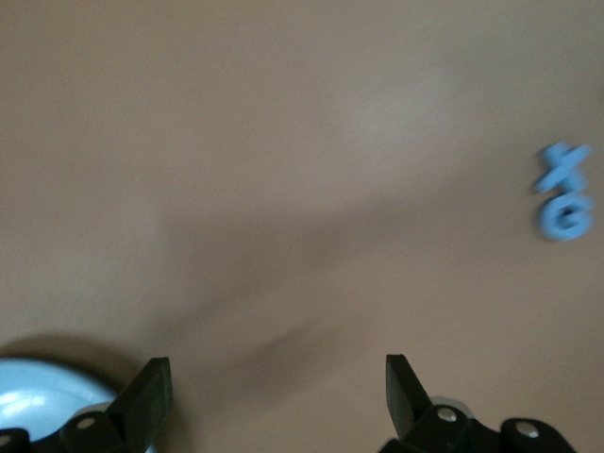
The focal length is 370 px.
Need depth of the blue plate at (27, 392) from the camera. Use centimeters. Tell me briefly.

25.4cm from the camera.

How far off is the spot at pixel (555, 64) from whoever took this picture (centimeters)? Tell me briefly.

That's 24.4cm.

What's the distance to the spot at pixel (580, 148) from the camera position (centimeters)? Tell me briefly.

It's about 24.5cm away.

